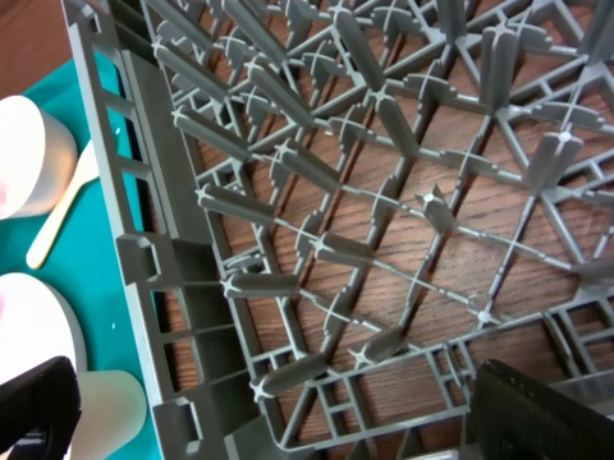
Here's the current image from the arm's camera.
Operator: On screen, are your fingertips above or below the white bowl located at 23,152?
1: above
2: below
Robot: 2
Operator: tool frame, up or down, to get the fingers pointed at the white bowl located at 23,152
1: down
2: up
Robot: 1
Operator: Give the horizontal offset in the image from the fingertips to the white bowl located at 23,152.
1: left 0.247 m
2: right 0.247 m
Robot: 1
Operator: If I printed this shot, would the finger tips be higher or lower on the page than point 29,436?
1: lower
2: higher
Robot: 2
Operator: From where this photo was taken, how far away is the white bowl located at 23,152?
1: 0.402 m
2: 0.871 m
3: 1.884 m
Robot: 1
